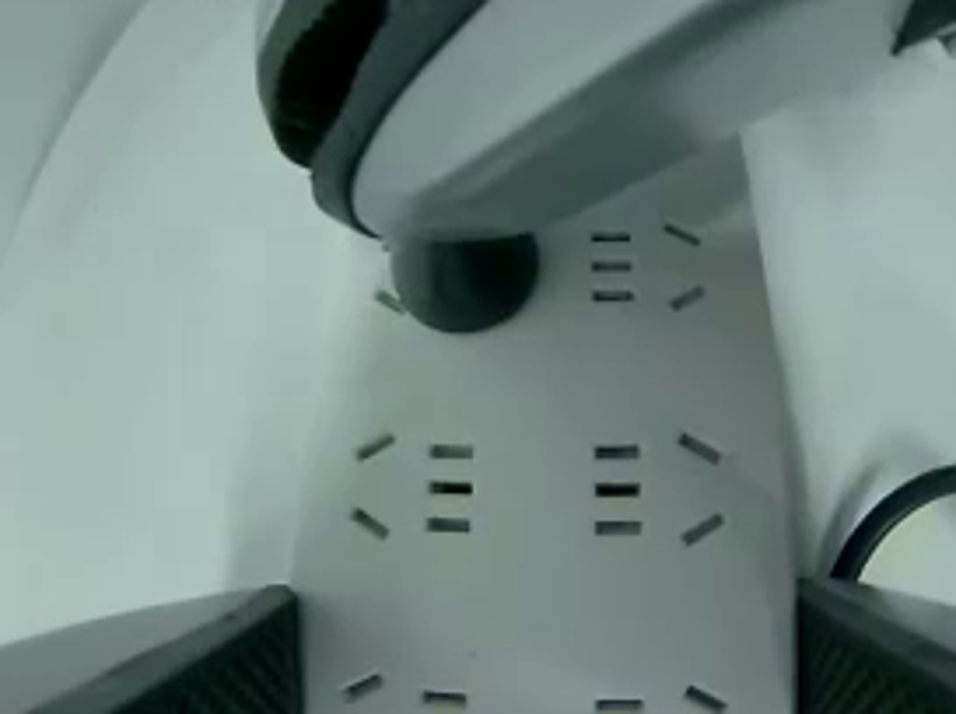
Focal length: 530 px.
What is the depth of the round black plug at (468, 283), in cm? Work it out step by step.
Physical size ≈ 2.9 cm
Endpoints: (395, 279), (535, 287)
Size in pixels = √((535 − 395)² + (287 − 279)²) = 140 px
Distance from the camera = focal length × physical size ÷ size in pixels = 530 × 2.9 ÷ 140 = 11.0 cm
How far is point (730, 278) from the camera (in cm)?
10.8
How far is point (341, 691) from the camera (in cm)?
8.4
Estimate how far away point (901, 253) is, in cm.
12.8
